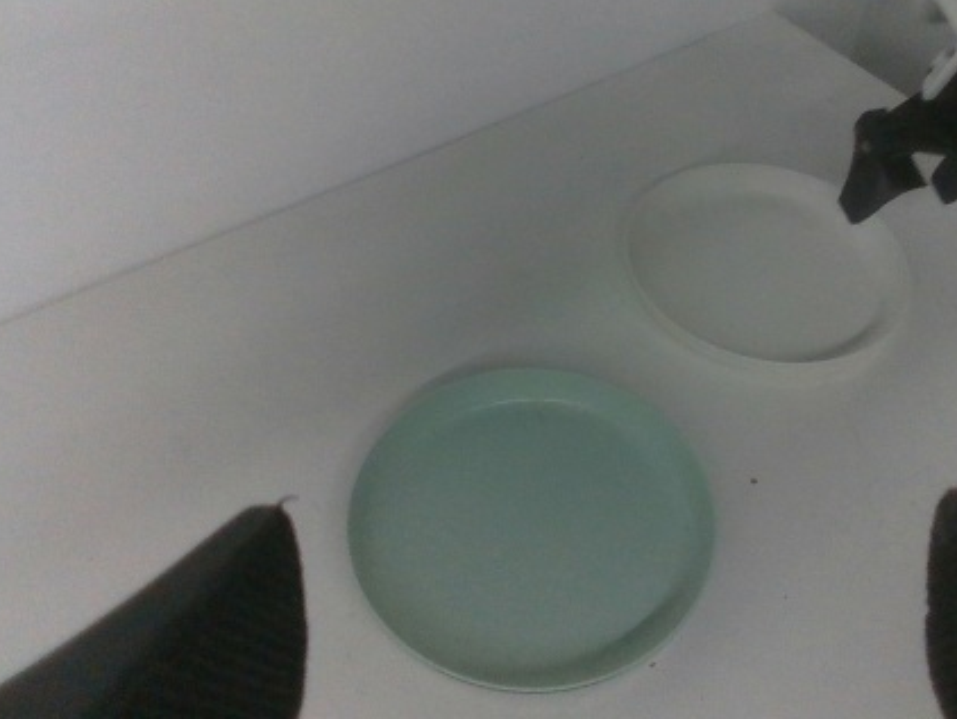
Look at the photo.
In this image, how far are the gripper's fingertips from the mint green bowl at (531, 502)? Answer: My estimate: 442 millimeters.
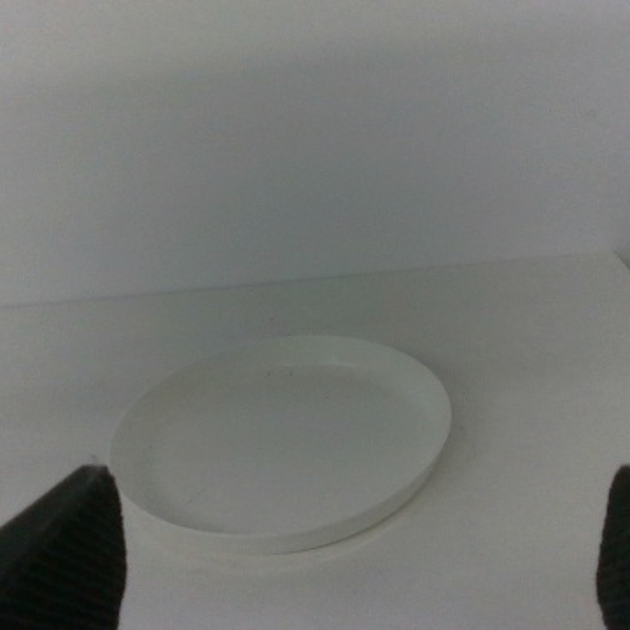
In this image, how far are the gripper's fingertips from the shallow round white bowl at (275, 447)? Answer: My estimate: 326 millimeters.
